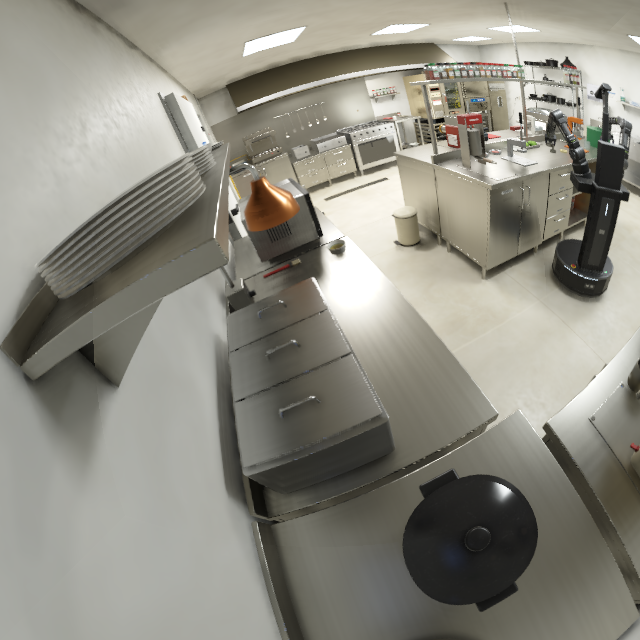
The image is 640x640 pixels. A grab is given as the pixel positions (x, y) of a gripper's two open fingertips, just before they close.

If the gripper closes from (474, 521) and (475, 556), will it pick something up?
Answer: Yes

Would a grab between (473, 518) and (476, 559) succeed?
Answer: Yes

